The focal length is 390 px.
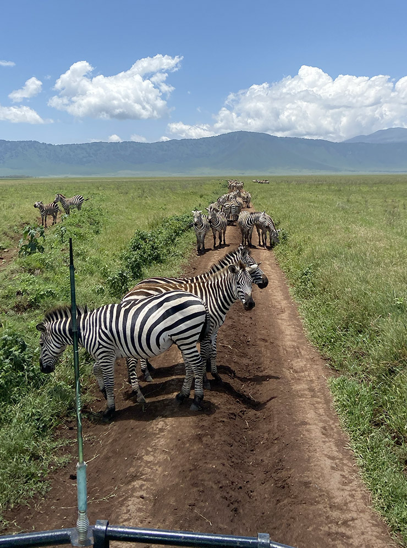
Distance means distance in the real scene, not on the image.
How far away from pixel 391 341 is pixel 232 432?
3.16 meters

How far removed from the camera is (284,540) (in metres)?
3.97

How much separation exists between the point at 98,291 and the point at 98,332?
14.9 feet

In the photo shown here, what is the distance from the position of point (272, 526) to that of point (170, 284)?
4314mm

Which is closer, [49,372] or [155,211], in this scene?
[49,372]

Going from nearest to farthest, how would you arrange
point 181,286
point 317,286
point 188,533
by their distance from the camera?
point 188,533 → point 181,286 → point 317,286

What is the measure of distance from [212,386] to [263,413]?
1107 millimetres

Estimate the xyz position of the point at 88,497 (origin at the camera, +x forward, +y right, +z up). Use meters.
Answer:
(4.52, -1.34, -2.61)

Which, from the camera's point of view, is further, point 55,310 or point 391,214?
point 391,214

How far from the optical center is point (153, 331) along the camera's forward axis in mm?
5906

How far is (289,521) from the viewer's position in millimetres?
4168

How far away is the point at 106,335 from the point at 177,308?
3.89 feet

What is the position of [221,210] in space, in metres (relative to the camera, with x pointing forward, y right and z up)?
(25.47, 1.17, 4.18)

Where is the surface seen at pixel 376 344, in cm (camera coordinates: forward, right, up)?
(714, 319, -129)

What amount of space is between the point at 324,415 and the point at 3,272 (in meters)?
10.4

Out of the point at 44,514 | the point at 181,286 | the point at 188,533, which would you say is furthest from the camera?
the point at 181,286

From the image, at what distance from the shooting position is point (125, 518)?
13.5 feet

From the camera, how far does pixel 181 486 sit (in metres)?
4.60

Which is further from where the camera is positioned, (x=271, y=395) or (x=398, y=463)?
(x=271, y=395)

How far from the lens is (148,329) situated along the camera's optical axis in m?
5.91

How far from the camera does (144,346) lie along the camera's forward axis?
19.5 ft

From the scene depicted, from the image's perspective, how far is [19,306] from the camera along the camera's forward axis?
30.8 ft

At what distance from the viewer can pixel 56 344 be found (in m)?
6.35
